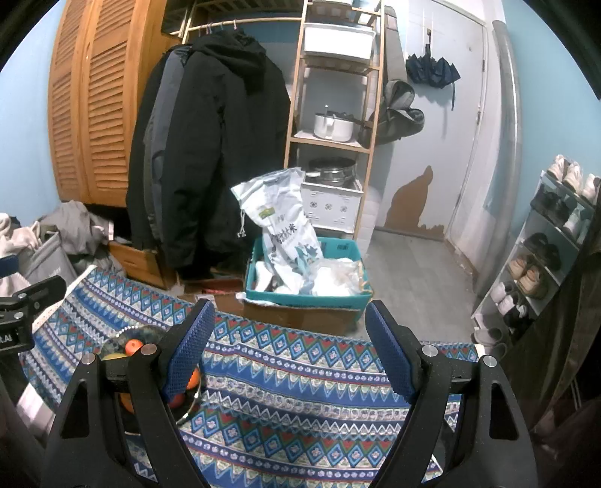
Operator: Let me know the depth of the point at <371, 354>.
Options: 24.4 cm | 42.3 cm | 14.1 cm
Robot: 42.3 cm
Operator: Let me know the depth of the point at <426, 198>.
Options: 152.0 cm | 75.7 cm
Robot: 152.0 cm
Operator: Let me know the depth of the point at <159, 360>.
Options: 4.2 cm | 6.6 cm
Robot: 6.6 cm
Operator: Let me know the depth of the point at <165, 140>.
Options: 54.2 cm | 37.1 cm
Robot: 54.2 cm
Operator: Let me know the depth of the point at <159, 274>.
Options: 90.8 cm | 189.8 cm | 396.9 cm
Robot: 90.8 cm
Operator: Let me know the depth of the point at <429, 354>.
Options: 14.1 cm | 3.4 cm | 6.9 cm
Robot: 6.9 cm
